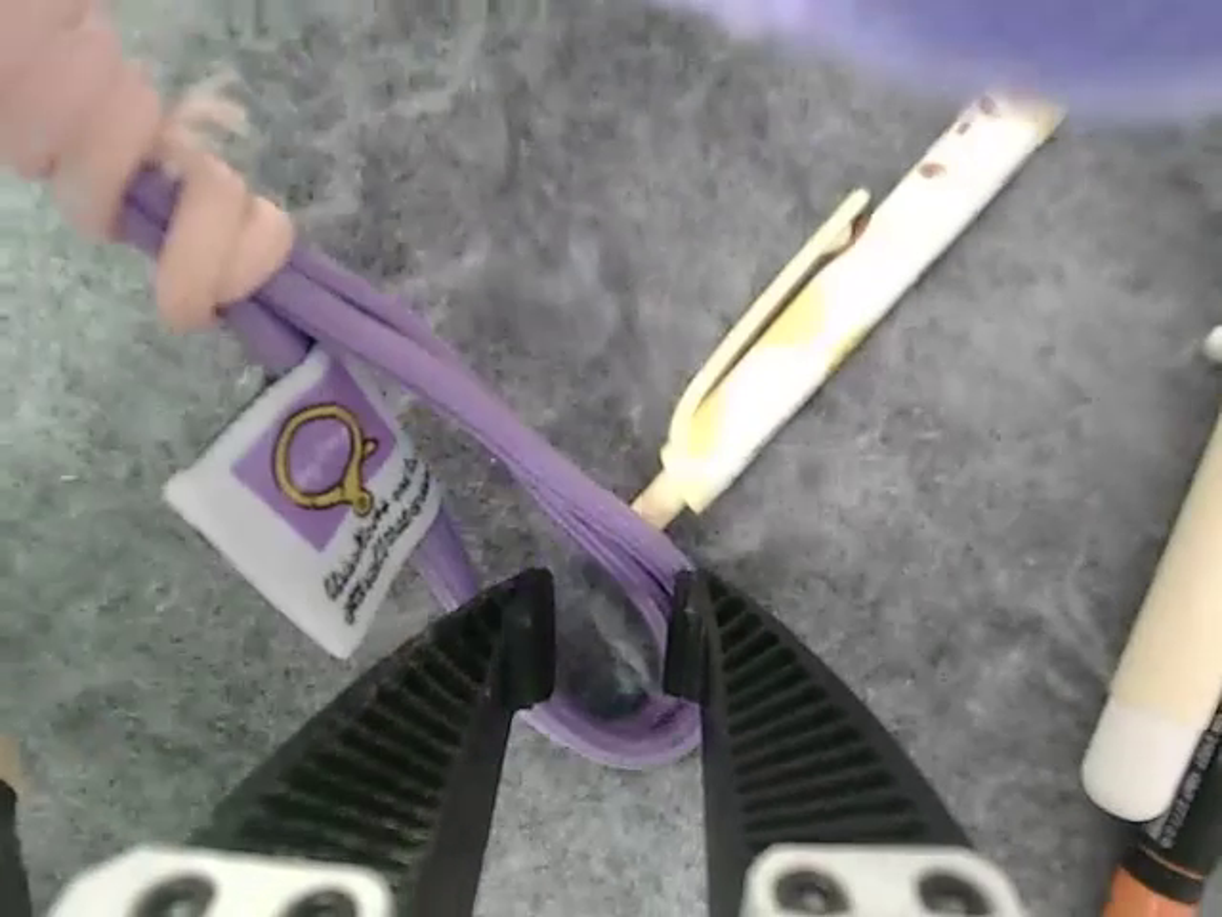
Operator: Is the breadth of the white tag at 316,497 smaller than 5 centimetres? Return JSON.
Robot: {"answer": true}
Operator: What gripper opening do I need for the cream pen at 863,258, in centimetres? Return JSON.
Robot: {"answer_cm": 1.5}
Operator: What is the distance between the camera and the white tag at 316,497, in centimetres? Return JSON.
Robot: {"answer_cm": 11.1}
